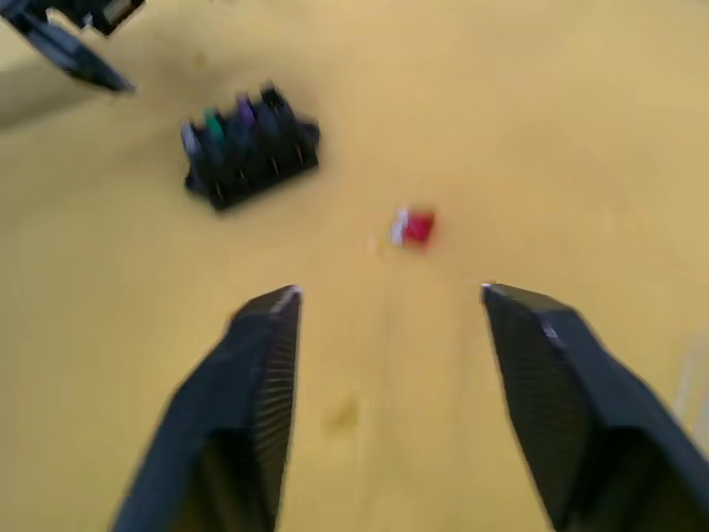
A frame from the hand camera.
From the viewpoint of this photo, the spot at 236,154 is 0.226 m away.
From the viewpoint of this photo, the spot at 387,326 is 0.187 m away.
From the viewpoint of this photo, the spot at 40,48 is 0.224 m away.
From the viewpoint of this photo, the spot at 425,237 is 0.214 m away.
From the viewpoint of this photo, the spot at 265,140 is 0.226 m away.
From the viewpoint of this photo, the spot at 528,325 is 0.075 m away.
